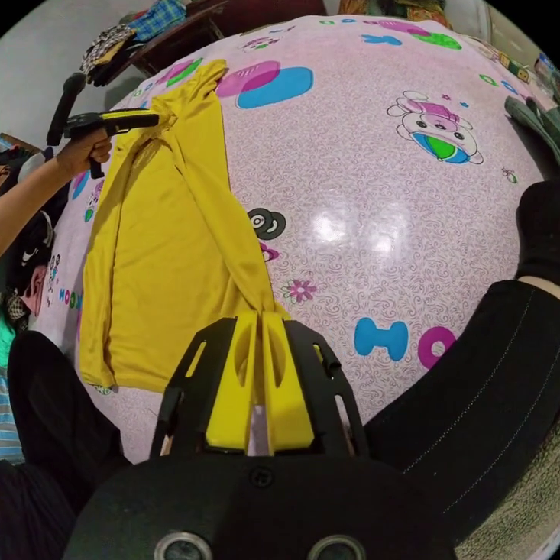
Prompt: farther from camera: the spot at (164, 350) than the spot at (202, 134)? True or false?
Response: False.

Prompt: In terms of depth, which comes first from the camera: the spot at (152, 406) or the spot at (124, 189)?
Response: The spot at (152, 406).

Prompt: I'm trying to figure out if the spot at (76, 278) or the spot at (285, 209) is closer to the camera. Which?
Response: The spot at (285, 209).

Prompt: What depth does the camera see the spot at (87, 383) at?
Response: 242 mm.

